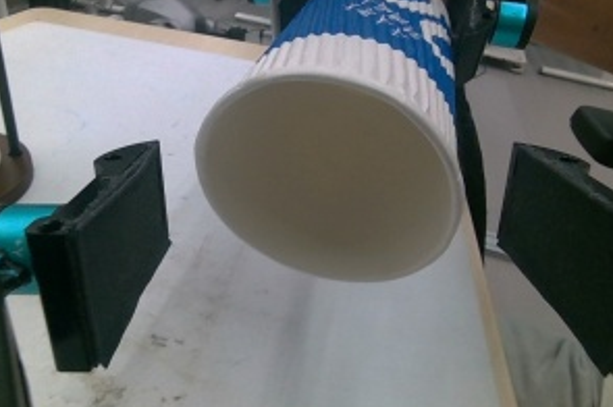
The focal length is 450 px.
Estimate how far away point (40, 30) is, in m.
0.540
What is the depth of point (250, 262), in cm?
26.4
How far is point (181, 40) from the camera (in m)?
0.572
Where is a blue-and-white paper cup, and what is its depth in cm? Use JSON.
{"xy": [327, 163], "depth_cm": 10.5}
